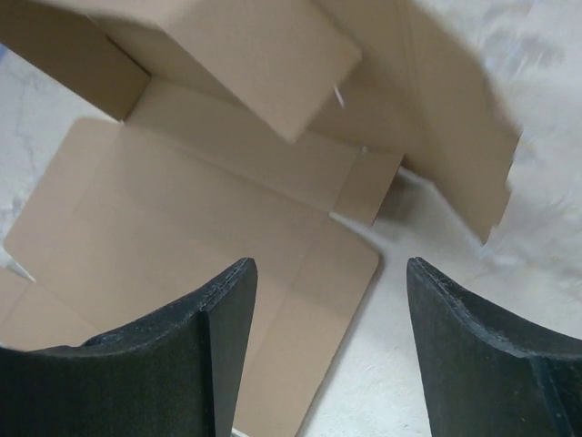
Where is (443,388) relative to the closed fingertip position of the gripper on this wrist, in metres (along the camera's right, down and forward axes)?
(0.023, 0.025, -0.053)

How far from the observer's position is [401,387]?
0.262m

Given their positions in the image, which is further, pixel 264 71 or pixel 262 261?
pixel 262 261

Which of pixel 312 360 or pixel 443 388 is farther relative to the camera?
pixel 312 360

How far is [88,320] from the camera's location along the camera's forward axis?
1.253 feet

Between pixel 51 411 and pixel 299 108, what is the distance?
0.127 metres

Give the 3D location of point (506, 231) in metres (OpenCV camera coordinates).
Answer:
(0.151, 0.009, 0.262)

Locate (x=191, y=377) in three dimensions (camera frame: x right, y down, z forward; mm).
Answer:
(-20, 33, 83)

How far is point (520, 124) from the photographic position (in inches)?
10.92

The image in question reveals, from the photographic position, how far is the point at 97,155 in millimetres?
437

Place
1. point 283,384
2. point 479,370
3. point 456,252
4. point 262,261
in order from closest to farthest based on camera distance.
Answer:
1. point 479,370
2. point 456,252
3. point 283,384
4. point 262,261

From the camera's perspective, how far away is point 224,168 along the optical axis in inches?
14.54

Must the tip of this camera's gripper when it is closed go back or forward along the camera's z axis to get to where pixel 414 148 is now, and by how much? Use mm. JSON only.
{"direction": "forward", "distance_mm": 110}

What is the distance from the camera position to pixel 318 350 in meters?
0.291

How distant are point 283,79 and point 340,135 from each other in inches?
6.73

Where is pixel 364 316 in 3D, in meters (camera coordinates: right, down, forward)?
(0.054, 0.072, 0.285)

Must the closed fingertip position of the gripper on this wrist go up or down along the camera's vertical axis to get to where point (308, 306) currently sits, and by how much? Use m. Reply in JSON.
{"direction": "down", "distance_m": 0.050}

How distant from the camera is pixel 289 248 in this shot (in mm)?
323

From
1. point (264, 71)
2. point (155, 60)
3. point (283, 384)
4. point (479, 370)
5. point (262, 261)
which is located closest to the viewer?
point (479, 370)

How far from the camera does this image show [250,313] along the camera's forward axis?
0.134 meters

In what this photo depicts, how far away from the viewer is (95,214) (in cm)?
41.4

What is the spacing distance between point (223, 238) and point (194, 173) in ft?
0.245

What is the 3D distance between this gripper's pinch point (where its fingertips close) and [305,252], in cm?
16.8

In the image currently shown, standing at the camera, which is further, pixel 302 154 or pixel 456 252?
pixel 302 154

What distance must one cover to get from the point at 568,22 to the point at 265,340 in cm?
34.1

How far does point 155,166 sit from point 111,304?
135 mm

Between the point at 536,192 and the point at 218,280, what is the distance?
9.56 inches
